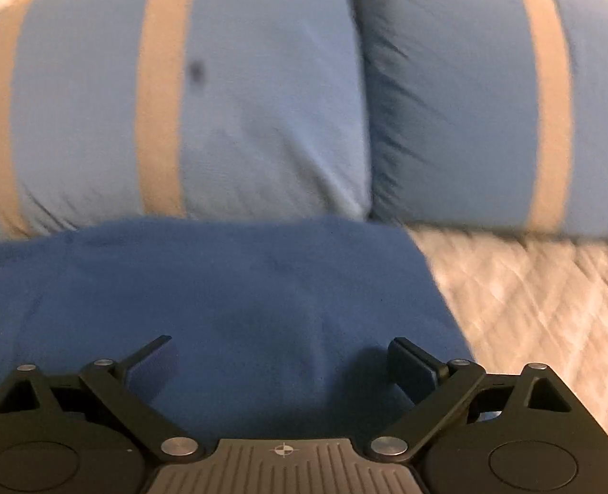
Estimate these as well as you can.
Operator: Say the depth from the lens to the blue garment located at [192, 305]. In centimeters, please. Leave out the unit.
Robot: 18.6
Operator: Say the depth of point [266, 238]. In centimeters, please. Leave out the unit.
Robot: 23.6
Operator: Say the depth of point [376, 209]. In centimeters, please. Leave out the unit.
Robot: 33.4
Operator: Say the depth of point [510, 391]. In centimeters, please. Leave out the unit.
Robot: 7.5
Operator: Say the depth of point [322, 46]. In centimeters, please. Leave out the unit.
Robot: 27.1
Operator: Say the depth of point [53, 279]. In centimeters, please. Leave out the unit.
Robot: 19.4
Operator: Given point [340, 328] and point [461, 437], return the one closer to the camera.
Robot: point [461, 437]
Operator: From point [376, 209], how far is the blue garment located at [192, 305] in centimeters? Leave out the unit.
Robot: 21.0
